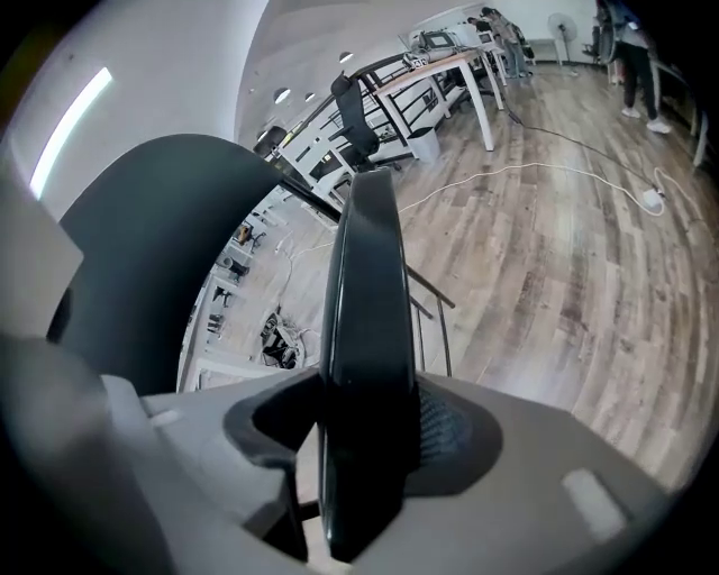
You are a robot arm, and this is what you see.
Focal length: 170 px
Operator: camera to the surface at 473,240 distance pls
Answer in a sentence.
Robot: The distance between the lens and the surface at 473,240 is 30.7 inches.
Operator: Compute the depth of the surface at 417,243 in camera coordinates. Answer in a sentence.
Robot: Relative to the camera, the surface at 417,243 sits at a depth of 39.5 inches.
Operator: If you measured from the camera, would the surface at 494,355 or the surface at 229,343 be closer? Answer in a sentence.
Robot: Looking at the surface at 494,355 and the surface at 229,343, the camera sits closer to the surface at 494,355.
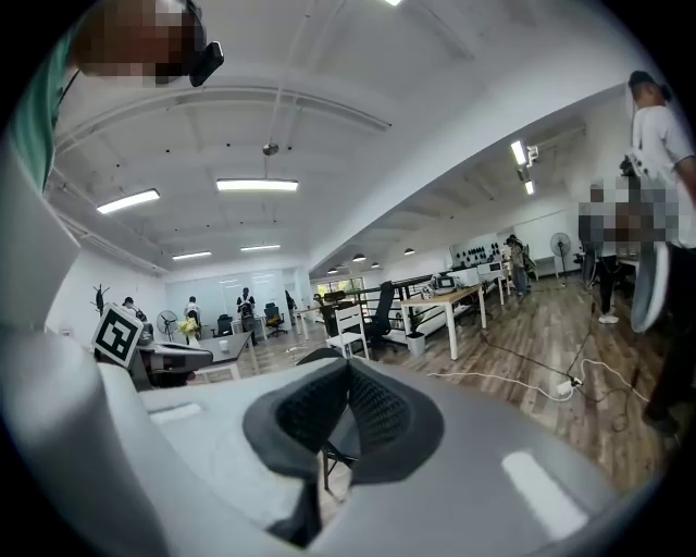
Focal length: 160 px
Operator: camera to the surface at 206,280 distance pls
Answer in a sentence.
Robot: The distance between the lens and the surface at 206,280 is 179.2 inches.
Operator: Compute the depth of the surface at 268,343 in camera coordinates. Answer in a sentence.
Robot: Relative to the camera, the surface at 268,343 sits at a depth of 165.6 inches.
Operator: If you measured from the camera, would the surface at 222,331 or the surface at 272,250 be closer? Answer in a sentence.
Robot: Looking at the surface at 222,331 and the surface at 272,250, the camera sits closer to the surface at 222,331.
